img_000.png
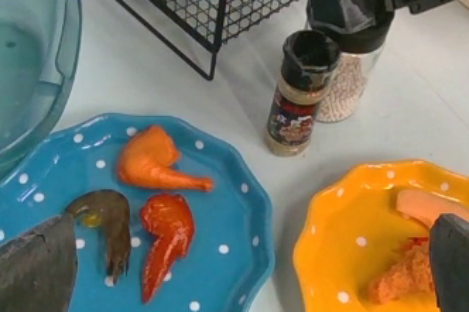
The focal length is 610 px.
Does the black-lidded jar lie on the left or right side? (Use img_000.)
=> Right
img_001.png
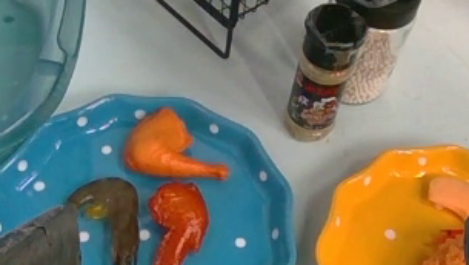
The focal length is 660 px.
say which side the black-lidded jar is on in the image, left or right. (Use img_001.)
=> Right
